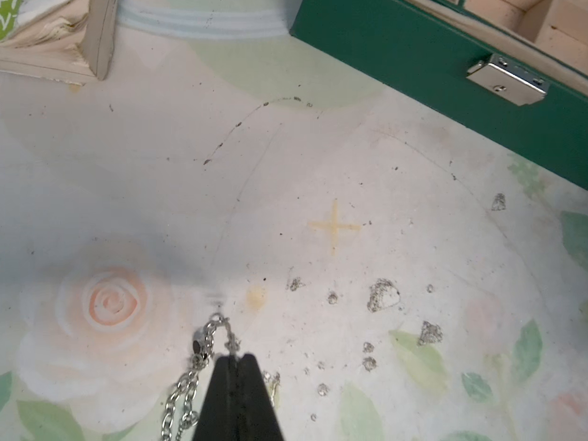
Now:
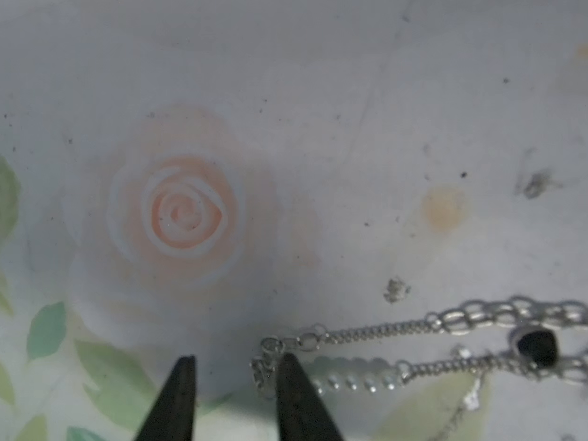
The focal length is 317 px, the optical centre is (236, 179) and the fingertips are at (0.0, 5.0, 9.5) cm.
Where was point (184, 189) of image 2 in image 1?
[113, 286]
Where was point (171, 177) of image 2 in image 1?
[105, 279]
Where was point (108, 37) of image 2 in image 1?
[69, 188]
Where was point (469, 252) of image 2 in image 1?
[267, 319]
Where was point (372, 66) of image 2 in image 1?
[222, 221]
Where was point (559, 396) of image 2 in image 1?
[308, 392]
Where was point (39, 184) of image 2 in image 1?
[1, 283]
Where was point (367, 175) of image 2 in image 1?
[219, 278]
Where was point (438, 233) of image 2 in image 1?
[253, 310]
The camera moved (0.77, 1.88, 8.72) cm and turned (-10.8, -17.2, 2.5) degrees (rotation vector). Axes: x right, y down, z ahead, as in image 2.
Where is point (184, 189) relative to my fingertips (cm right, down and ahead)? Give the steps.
Match in image 1: (113, 286)
Lens distortion: small
With the camera's turn undone = (113, 286) rotated by (10.8, 17.2, -2.5) degrees = (220, 221)
Disparity in x = 220 − 184 = 36 px
Pixels from centre = 220 − 236 = -16 px
Depth = (focal length × move right − pixels from centre × move ahead) / disparity = (317 × 0.77 − (-16) × 8.72) / 36 = (244.09 − (-139.52)) / 36 = 383.61 / 36 = 10.7 cm
Right of the camera = (x − centre x) × depth / focal length = (184 − 236) × 10.7 / 317 = -1.8 cm
Down from the camera = (y − centre y) × depth / focal length = (189 − 179) × 10.7 / 317 = 0.3 cm
Offset = (right, down, depth) − fingertips = (-1.8, 0.3, 10.7) − (0.0, 5.0, 9.5) = (-1.8, -4.7, 1.2) cm
Would the fingertips close on that exact spot? no
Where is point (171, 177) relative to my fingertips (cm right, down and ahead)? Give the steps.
Match in image 1: (105, 279)
Lens distortion: small
With the camera's turn undone = (105, 279) rotated by (10.8, 17.2, -2.5) degrees = (213, 214)
Disparity in x = 213 − 171 = 42 px
Pixels from centre = 213 − 236 = -23 px
Depth = (focal length × move right − pixels from centre × move ahead) / disparity = (317 × 0.77 − (-23) × 8.72) / 42 = (244.09 − (-200.56)) / 42 = 444.65 / 42 = 10.6 cm
Right of the camera = (x − centre x) × depth / focal length = (171 − 236) × 10.6 / 317 = -2.2 cm
Down from the camera = (y − centre y) × depth / focal length = (177 − 179) × 10.6 / 317 = -0.1 cm
Offset = (right, down, depth) − fingertips = (-2.2, -0.1, 10.6) − (0.0, 5.0, 9.5) = (-2.2, -5.1, 1.1) cm
Would the fingertips close on that exact spot? no
